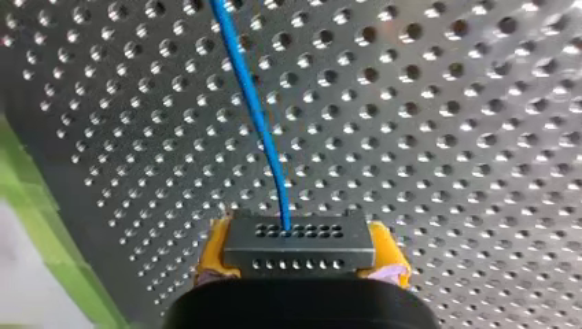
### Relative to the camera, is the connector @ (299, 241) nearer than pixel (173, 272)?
Yes

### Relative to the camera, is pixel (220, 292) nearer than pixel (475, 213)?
Yes

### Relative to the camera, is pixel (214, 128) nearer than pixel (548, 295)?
Yes

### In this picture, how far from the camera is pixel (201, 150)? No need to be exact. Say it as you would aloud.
Twenty-five centimetres

